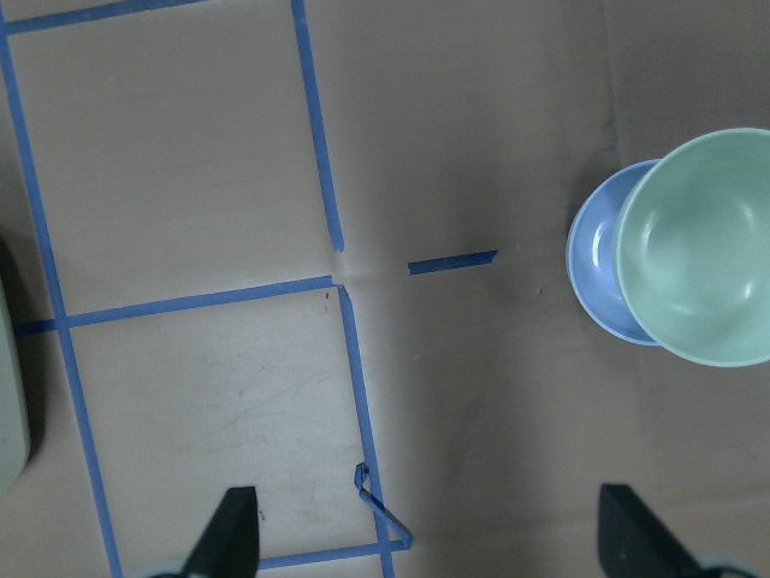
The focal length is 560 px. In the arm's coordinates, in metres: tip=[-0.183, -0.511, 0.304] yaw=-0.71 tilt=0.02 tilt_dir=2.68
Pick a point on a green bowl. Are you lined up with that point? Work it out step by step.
Green bowl: pixel (693, 222)
Going straight down, the gripper lands at: (409, 319)
Offset right in the picture ≈ 0.221 m
Offset up in the picture ≈ 0.078 m
Picture right, in the arm's axes = (cos(yaw), sin(yaw)) = (cos(-0.71), sin(-0.71)) = (0.758, -0.652)
Picture up, in the arm's axes = (-sin(yaw), cos(yaw)) = (0.652, 0.758)
Move = offset right · picture right + offset up · picture up = 0.221 · (0.758, -0.652) + 0.078 · (0.652, 0.758) = (0.218, -0.085) m
Goal = tip + move = (-0.183, -0.511) + (0.218, -0.085) = (0.035, -0.596) m
Length of the move = √(0.218² + (-0.085)²) = 0.234 m
Lined up (within 0.02 m)? 0.234 ≥ 0.02, so no
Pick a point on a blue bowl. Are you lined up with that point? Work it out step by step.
Blue bowl: pixel (590, 241)
Going straight down, the gripper lands at: (409, 319)
Offset right in the picture ≈ 0.142 m
Offset up in the picture ≈ 0.064 m
Picture right, in the arm's axes = (cos(yaw), sin(yaw)) = (cos(-0.71), sin(-0.71)) = (0.758, -0.652)
Picture up, in the arm's axes = (-sin(yaw), cos(yaw)) = (0.652, 0.758)
Move = offset right · picture right + offset up · picture up = 0.142 · (0.758, -0.652) + 0.064 · (0.652, 0.758) = (0.149, -0.044) m
Goal = tip + move = (-0.183, -0.511) + (0.149, -0.044) = (-0.034, -0.555) m
Length of the move = √(0.149² + (-0.044)²) = 0.155 m
Lined up (within 0.02 m)? 0.155 ≥ 0.02, so no
